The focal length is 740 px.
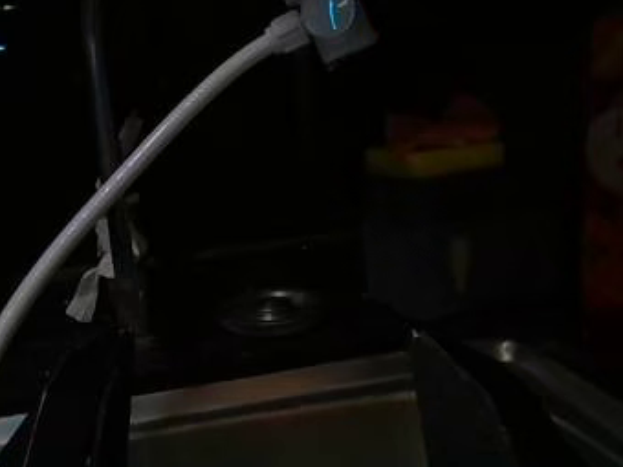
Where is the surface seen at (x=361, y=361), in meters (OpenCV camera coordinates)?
(0.031, 0.082, 0.489)

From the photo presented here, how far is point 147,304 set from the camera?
491 mm

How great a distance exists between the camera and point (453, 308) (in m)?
0.54

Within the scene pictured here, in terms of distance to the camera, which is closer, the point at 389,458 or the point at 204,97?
the point at 204,97

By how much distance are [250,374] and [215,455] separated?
0.05 meters

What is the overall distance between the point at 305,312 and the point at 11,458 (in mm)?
466

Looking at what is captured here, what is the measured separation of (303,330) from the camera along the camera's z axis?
20.46 inches

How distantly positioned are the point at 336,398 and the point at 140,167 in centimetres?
19.5

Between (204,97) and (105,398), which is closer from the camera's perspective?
(105,398)

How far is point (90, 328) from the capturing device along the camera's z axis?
54.2 cm

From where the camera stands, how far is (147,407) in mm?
457

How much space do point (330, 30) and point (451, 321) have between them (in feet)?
0.78

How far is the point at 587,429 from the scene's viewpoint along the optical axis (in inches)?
17.31

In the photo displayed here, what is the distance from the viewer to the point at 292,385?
1.555 ft

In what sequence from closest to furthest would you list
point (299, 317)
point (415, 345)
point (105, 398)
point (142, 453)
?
point (105, 398) < point (415, 345) < point (142, 453) < point (299, 317)

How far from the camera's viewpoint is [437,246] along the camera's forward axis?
52.6 centimetres

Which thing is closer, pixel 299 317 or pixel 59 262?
pixel 59 262

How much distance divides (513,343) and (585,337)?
0.140 feet

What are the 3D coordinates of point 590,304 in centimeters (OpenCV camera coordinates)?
(18.3, 4.7, 52.2)

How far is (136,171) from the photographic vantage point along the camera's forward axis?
1.274 feet

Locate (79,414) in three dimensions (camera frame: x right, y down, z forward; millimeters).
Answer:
(-26, 21, 82)

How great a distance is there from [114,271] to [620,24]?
34.6 cm

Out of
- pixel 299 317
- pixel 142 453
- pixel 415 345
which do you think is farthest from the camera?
pixel 299 317
